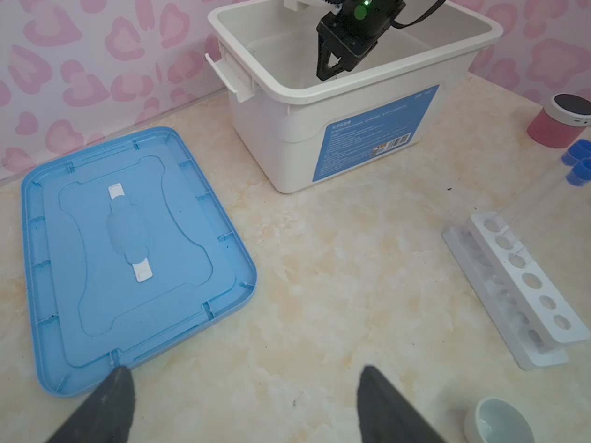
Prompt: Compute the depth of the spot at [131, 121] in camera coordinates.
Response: About 0.540 meters.

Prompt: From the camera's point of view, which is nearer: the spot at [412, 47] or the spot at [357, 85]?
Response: The spot at [357, 85].

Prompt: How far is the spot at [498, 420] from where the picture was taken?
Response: About 0.316 meters.

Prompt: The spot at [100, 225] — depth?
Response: About 0.391 meters.

